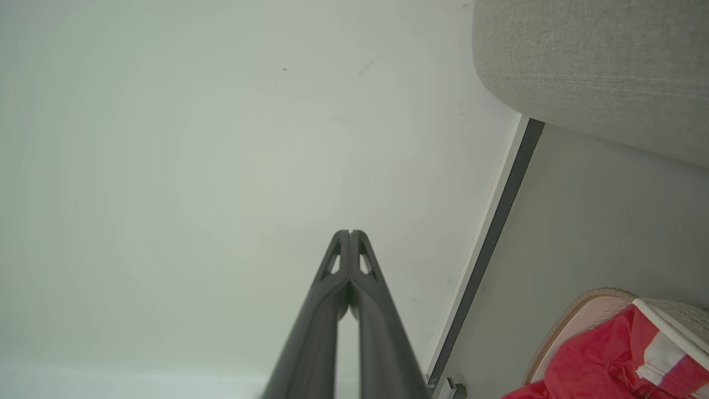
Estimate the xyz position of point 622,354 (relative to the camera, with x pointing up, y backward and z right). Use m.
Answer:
(-0.176, -0.335, 0.350)

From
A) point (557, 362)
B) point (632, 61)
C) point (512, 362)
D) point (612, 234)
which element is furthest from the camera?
point (512, 362)

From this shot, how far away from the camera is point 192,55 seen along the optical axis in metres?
0.512

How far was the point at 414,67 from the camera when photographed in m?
0.556

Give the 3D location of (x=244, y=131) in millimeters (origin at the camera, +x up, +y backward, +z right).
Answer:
(194, -590, -240)

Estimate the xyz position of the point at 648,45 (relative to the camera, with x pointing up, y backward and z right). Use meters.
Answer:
(0.098, -0.139, 0.164)

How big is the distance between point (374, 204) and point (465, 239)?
294 millimetres

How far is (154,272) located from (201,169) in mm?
359

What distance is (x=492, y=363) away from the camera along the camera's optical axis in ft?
2.553

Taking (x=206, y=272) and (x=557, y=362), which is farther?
(x=206, y=272)

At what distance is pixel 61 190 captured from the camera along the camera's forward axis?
2.000ft

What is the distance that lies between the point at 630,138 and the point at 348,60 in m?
0.481

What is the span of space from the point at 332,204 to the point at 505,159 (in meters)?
0.443

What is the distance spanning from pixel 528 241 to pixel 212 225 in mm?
796

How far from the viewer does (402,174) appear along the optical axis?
66.9 cm

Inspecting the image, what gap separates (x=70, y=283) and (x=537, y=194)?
1284 millimetres

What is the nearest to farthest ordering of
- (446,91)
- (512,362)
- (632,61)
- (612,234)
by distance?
1. (632,61)
2. (612,234)
3. (446,91)
4. (512,362)

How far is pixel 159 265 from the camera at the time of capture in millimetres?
736

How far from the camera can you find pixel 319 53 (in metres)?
0.531

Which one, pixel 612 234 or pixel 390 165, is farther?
pixel 390 165

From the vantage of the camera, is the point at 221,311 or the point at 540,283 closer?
the point at 540,283

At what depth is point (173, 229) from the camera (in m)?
0.689

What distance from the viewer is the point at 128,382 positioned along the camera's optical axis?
38.11 inches
